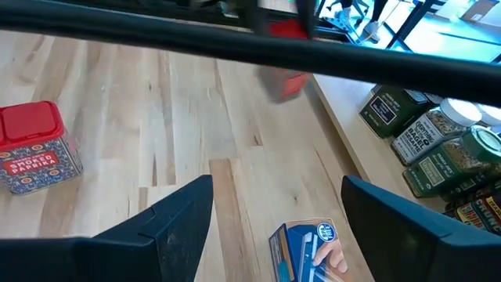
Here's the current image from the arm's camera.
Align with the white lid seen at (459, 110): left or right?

right

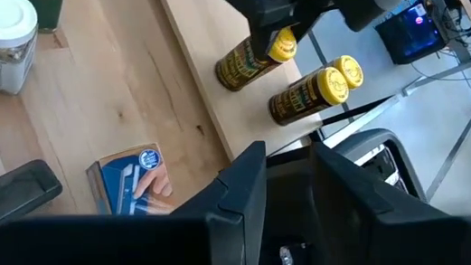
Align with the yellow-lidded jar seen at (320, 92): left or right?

right

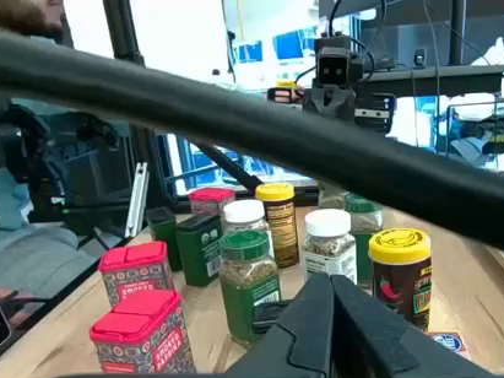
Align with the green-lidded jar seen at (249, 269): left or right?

left

